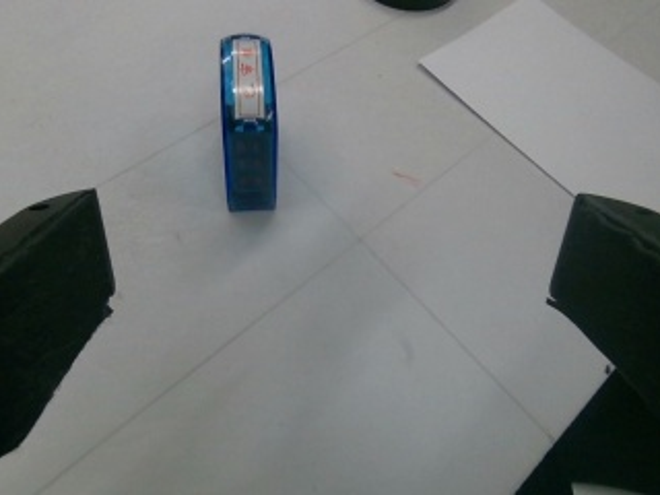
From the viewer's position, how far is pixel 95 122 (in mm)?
205

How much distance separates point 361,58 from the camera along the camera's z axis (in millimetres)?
244

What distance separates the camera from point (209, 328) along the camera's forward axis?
17.0 cm

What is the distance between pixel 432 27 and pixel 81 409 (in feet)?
0.85

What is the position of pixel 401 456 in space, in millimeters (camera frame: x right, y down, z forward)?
(25, 74, 160)

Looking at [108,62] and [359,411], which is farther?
[108,62]

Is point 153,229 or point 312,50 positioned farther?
point 312,50

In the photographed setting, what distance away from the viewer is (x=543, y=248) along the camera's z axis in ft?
0.68

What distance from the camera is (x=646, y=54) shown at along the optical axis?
27.6 centimetres

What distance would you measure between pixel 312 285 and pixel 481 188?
96 mm

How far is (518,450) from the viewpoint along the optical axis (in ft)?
0.55

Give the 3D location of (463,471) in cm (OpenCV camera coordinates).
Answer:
(4.7, 7.9, 16.1)

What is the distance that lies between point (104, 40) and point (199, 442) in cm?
20.7

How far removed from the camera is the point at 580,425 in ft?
0.58

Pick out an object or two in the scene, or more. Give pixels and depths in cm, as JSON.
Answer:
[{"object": "paper", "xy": [586, 102], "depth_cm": 25.2}, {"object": "blue stamp", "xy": [246, 124], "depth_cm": 15.3}]

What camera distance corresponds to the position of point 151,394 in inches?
6.15

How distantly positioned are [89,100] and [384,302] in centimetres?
17.0
